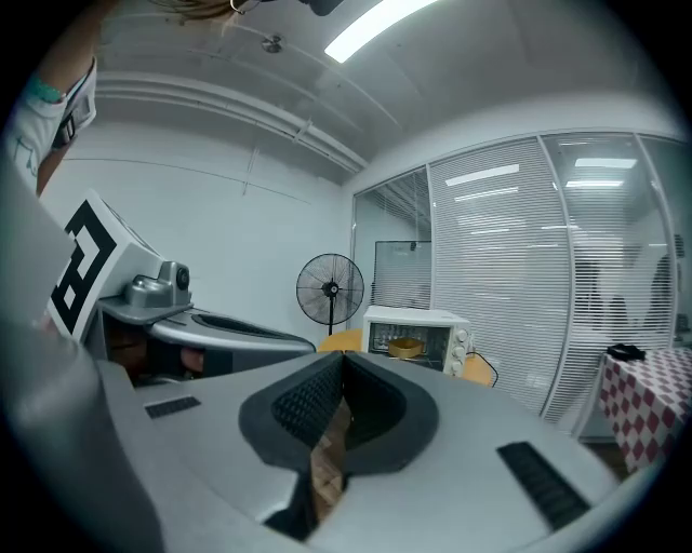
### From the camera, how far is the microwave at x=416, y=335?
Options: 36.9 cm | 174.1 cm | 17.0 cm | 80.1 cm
80.1 cm

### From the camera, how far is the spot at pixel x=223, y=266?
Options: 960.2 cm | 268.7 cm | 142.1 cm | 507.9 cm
142.1 cm

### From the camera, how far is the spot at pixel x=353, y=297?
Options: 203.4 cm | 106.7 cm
203.4 cm

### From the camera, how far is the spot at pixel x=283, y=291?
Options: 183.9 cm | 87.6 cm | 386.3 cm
183.9 cm

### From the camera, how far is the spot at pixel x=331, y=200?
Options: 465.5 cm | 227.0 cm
227.0 cm

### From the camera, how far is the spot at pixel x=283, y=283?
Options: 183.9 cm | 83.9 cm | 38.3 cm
183.9 cm

